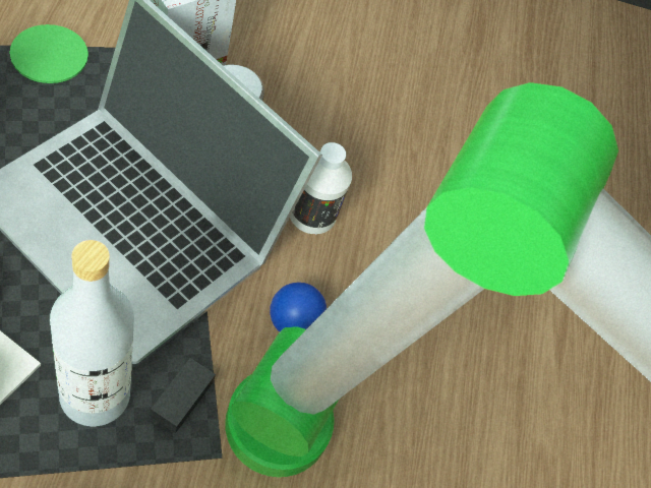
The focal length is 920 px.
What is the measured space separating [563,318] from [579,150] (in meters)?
0.678

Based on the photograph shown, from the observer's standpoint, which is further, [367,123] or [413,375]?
[367,123]

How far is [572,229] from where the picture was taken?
52.3 cm

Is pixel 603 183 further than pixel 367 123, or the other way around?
pixel 367 123

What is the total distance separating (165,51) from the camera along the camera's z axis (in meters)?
1.073

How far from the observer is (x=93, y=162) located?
1145 millimetres

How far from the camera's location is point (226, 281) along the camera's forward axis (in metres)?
1.097

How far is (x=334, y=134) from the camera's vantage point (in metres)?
1.263

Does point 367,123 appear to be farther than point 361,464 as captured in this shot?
Yes

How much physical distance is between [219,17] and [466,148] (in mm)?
686

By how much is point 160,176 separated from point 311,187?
20.1cm

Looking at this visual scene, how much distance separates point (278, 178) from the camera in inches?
41.08

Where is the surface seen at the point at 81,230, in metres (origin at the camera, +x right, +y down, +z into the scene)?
(-0.291, -0.016, 1.093)

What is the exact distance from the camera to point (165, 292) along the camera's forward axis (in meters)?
1.072

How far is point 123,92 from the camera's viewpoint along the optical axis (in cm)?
114.6

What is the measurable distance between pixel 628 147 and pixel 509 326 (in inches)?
15.17

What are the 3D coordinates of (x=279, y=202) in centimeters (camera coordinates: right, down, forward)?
(-5.3, -4.7, 105.8)
